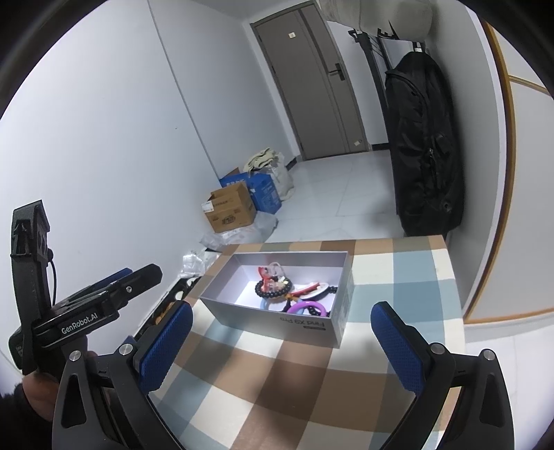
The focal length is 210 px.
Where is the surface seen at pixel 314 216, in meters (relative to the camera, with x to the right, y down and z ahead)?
(0.197, -0.153, 1.339)

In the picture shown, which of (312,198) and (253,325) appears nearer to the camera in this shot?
(253,325)

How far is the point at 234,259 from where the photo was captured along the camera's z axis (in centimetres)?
33.1

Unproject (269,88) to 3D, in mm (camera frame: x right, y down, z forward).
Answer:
(-154, -1784, 2039)

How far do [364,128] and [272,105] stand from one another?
1071mm

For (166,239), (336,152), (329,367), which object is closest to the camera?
(329,367)

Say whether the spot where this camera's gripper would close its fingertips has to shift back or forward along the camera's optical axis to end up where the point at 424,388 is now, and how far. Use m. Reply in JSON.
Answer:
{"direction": "back", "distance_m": 0.086}

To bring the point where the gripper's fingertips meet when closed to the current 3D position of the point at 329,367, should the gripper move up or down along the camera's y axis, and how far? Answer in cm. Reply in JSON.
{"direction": "down", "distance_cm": 9.8}

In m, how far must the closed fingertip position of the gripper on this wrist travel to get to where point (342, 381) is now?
0.128

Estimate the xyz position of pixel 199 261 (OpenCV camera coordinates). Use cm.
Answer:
(-46.3, 11.7, 111.5)

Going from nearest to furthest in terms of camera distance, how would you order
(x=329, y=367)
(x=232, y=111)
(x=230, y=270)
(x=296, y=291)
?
1. (x=329, y=367)
2. (x=296, y=291)
3. (x=230, y=270)
4. (x=232, y=111)

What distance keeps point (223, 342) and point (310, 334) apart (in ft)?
0.436

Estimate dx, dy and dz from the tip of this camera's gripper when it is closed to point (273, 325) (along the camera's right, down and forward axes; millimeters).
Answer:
(-12, 57, 92)

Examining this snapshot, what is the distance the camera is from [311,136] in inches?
91.63

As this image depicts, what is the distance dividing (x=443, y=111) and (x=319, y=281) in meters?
0.400

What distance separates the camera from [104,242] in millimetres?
730

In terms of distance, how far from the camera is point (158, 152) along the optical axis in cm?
97.9

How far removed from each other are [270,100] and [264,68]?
1.437 feet

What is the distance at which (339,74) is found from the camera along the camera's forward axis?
1712 mm

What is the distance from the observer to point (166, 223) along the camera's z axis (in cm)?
104.9

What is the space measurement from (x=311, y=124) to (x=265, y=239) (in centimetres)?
172.0

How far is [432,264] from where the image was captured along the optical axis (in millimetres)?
244

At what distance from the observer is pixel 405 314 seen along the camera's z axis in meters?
0.209

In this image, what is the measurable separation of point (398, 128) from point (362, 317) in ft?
1.245

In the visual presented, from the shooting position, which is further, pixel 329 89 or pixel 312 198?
pixel 329 89

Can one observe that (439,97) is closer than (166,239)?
Yes

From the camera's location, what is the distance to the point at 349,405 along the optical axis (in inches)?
5.90
